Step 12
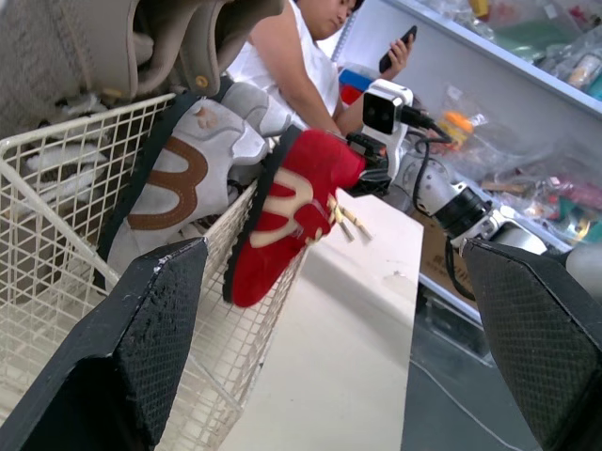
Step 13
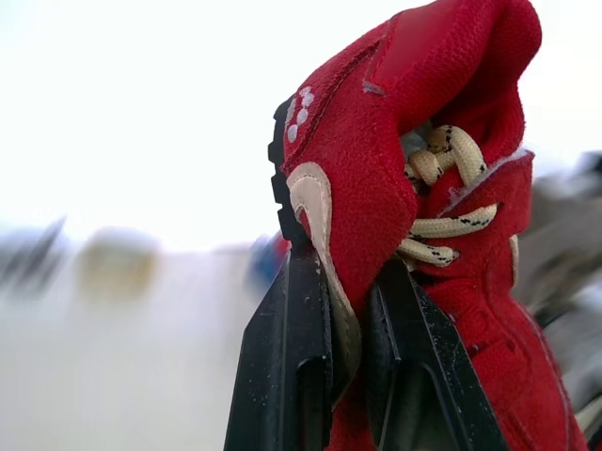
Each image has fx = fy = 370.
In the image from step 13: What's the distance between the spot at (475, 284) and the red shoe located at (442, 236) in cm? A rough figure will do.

2 cm.

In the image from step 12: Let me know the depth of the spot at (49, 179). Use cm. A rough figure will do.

20 cm.

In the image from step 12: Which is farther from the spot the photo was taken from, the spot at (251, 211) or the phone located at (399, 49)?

The phone located at (399, 49).

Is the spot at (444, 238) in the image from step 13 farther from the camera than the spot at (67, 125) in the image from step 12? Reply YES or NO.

NO.

